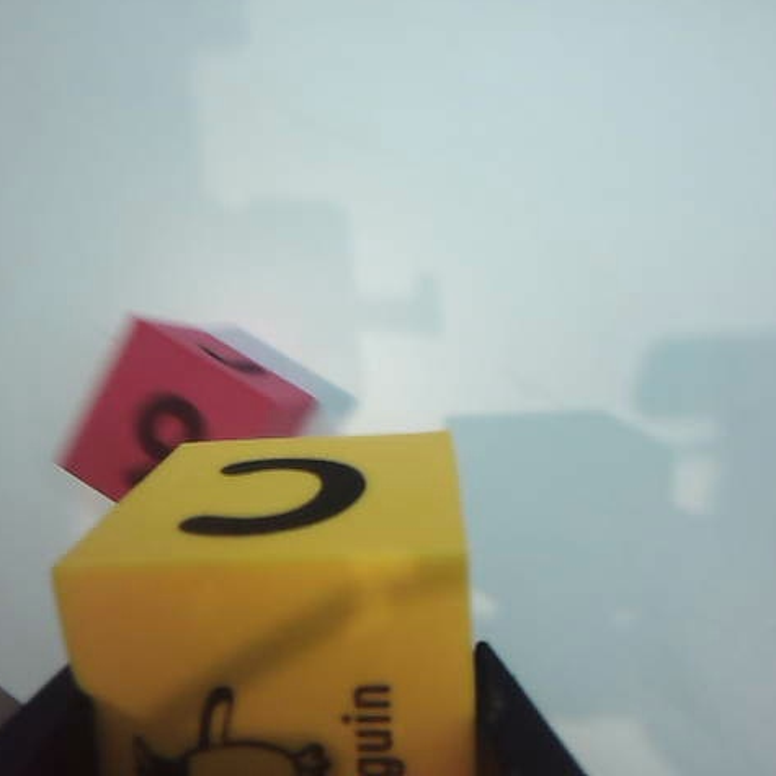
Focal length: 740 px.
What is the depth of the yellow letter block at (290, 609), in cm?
8.4
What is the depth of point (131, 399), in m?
0.21
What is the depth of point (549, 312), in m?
0.24
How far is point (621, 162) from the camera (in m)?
0.23
